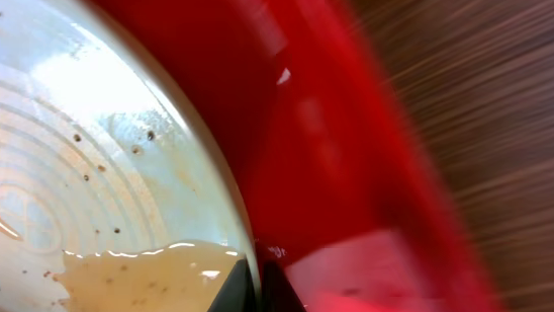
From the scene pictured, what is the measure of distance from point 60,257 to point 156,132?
7.2cm

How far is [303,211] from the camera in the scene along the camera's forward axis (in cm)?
9.0

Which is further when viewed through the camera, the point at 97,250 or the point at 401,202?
the point at 97,250

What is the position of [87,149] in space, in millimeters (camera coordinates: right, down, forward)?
(-55, -2, 92)

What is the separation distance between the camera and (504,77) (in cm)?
6.9

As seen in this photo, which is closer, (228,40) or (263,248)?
(228,40)

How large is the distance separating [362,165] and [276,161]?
0.84 inches

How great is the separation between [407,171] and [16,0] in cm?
10.6

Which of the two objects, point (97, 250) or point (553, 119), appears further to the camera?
point (97, 250)

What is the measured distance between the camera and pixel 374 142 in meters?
0.078

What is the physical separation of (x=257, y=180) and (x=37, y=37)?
2.70 inches

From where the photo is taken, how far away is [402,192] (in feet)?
0.271

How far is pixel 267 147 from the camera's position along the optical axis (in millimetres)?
84

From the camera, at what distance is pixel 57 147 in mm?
94

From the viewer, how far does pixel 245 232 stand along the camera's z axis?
0.312ft

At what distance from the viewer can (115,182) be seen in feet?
0.314

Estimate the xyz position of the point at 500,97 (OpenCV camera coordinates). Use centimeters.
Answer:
(4.6, -1.2, 7.0)

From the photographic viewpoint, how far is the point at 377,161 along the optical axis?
0.080m

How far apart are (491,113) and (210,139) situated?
6.5 centimetres

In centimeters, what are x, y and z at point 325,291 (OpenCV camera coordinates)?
(1.5, 4.1, 10.1)

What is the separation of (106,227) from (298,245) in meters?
0.063
